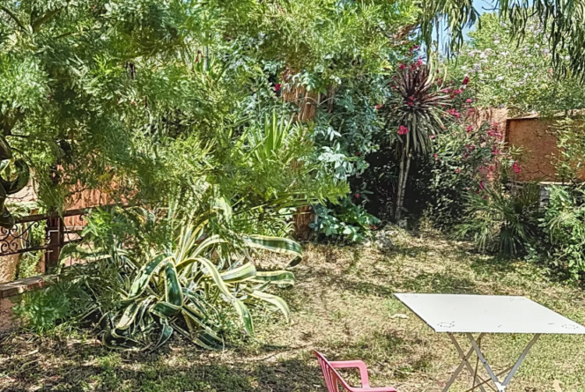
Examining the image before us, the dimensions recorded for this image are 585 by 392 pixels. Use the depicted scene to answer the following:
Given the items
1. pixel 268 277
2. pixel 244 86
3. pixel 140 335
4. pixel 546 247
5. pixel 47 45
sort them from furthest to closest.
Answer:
pixel 546 247 > pixel 268 277 > pixel 140 335 > pixel 244 86 > pixel 47 45

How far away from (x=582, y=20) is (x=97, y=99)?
526 centimetres

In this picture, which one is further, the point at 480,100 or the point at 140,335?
the point at 480,100

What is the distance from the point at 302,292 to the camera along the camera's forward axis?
21.1ft

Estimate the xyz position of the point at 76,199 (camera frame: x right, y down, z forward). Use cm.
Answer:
(-89, 1, 245)

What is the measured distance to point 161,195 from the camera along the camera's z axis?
2253 millimetres

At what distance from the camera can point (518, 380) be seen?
4.40 meters

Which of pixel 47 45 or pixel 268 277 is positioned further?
pixel 268 277

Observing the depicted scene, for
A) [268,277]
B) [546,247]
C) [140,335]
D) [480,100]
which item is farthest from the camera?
[480,100]

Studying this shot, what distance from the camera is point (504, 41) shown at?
40.5ft

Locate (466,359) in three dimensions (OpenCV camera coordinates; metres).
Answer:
(0.95, 0.89, 3.47)

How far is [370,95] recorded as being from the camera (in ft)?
26.2

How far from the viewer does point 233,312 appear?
532 cm

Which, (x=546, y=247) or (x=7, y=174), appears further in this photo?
(x=546, y=247)

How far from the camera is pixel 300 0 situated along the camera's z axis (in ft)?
7.10

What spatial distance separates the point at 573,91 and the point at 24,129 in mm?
6962

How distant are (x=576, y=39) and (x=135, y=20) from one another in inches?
207

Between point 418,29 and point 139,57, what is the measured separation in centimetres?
551

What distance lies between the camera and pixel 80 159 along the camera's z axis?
204cm

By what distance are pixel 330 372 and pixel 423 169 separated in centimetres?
688

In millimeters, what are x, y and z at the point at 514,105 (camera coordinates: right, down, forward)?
(3533, -1460, 9899)

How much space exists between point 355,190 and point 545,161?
8.86 feet

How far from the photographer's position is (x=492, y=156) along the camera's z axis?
9.10 m
